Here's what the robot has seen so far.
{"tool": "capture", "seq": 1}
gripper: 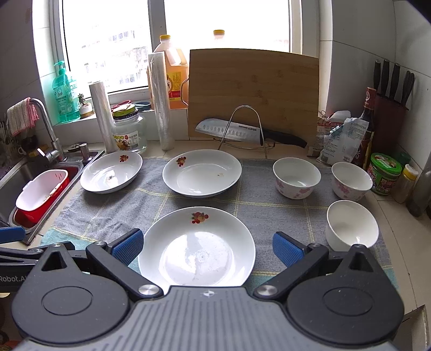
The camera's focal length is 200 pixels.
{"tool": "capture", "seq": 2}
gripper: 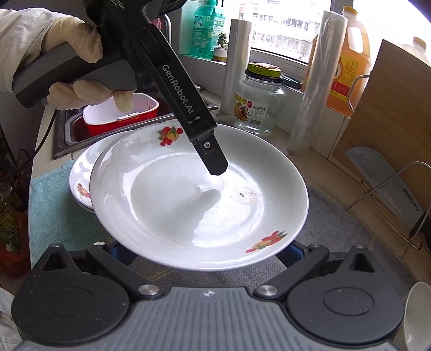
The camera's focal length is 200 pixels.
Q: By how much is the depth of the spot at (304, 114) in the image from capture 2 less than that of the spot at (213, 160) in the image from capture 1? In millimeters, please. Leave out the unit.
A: 181
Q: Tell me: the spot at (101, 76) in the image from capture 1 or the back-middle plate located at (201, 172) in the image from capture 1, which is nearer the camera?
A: back-middle plate located at (201, 172) in the image from capture 1
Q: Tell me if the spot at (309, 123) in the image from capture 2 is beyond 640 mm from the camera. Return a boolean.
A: False
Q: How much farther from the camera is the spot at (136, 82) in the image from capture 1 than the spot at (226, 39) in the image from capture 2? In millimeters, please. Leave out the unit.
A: 147
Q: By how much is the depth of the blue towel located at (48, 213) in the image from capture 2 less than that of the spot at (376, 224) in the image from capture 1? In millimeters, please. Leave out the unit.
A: 40
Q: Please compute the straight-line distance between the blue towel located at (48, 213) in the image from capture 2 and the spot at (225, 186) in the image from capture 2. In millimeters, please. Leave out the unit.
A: 256
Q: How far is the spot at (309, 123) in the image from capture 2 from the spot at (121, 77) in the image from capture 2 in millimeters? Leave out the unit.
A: 328
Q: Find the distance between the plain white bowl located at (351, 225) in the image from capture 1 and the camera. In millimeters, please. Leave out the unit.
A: 310
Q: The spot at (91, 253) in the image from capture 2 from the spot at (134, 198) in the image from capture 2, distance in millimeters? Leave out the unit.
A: 78
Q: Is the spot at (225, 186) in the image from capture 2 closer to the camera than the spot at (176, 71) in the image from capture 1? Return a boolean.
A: True
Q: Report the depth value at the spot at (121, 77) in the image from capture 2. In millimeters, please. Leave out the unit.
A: 140
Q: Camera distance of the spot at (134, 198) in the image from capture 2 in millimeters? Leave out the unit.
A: 150
